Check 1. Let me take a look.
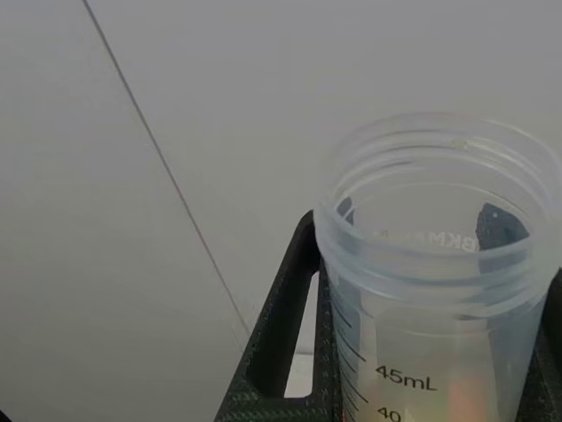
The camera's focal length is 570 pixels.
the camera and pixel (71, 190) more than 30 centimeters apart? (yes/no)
yes
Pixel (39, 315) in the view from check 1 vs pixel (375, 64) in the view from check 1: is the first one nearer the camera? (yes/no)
no
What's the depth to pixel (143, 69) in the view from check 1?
roughly 39.5 centimeters
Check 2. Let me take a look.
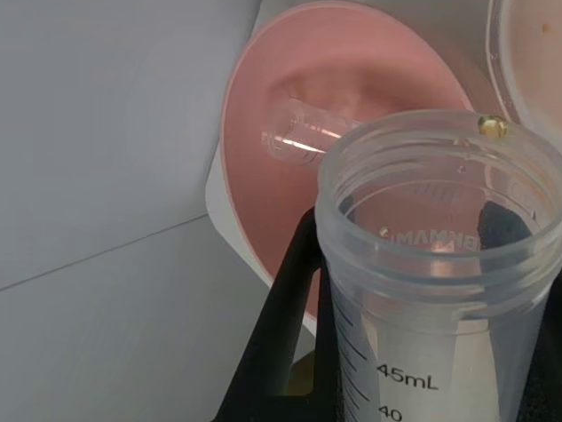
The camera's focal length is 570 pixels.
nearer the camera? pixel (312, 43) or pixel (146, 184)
pixel (312, 43)
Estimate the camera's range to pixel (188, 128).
roughly 39.0 centimeters
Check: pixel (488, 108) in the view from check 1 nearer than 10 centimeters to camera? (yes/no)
no
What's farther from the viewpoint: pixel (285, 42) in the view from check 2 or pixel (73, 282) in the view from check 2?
pixel (73, 282) in the view from check 2
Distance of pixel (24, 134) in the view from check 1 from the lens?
roughly 47.4 centimeters
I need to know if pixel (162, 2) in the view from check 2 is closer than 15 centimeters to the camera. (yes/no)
no
